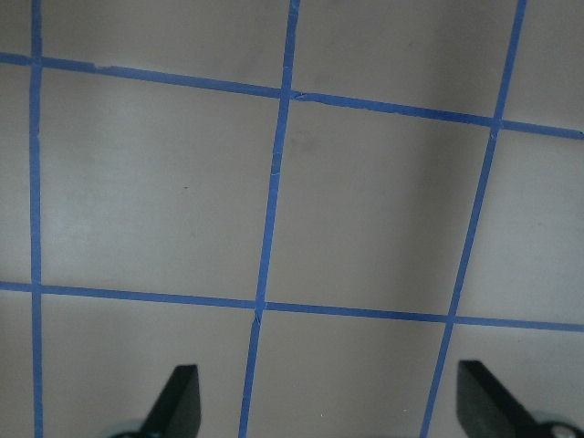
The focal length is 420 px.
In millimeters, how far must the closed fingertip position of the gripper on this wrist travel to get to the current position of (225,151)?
331

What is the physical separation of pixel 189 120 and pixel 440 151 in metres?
0.278

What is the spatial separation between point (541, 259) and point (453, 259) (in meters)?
0.116

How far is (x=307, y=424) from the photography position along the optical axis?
1.781ft

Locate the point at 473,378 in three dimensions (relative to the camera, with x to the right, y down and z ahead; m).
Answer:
(0.055, 0.051, 0.133)

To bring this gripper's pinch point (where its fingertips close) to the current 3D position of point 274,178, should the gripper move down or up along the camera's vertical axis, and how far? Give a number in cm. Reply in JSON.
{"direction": "up", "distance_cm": 10.2}

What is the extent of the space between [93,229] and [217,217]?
13.3cm

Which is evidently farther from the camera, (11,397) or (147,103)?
(11,397)

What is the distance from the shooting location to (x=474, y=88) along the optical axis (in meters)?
0.464

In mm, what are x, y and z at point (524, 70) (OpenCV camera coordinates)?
(251, -161, 465)

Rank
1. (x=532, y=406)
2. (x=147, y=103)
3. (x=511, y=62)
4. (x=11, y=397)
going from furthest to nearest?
(x=532, y=406), (x=11, y=397), (x=511, y=62), (x=147, y=103)

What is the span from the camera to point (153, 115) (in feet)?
1.429

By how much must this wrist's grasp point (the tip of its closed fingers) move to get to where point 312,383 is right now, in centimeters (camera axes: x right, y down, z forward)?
(0.8, 15.1, 37.0)

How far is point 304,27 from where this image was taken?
431mm

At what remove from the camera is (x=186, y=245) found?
1.546 ft

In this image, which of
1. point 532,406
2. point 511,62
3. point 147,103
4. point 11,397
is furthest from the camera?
point 532,406

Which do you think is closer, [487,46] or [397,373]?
[487,46]

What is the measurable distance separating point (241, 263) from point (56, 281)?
0.204 meters

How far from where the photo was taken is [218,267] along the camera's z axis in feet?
1.578

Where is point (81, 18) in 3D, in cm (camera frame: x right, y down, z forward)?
(-21.0, -19.2, 40.8)

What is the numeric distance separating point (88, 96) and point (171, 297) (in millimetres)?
232

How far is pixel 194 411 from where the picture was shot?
0.138m

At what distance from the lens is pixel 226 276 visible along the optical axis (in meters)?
0.484

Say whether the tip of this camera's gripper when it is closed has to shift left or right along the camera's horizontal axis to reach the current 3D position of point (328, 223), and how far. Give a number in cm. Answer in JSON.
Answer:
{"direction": "right", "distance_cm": 2.5}

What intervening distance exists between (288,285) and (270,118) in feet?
0.630

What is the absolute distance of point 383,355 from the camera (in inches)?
20.88
